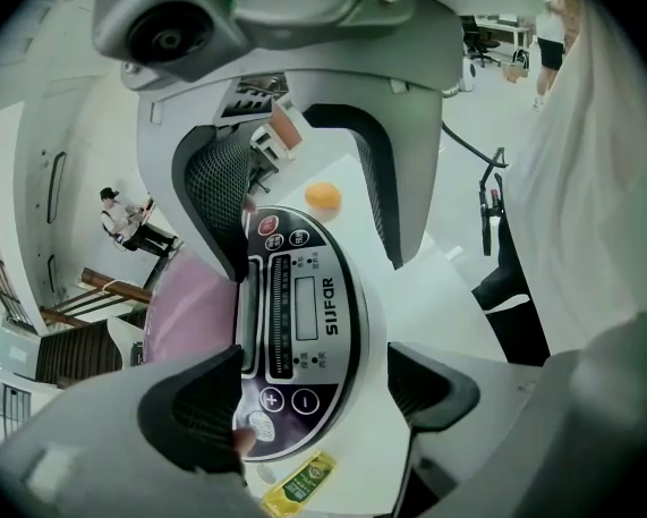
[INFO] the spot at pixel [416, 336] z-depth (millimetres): 231
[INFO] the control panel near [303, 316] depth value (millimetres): 101
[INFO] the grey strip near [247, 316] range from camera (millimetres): 104
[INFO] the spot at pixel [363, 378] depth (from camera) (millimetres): 96
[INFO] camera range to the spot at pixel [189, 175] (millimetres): 69
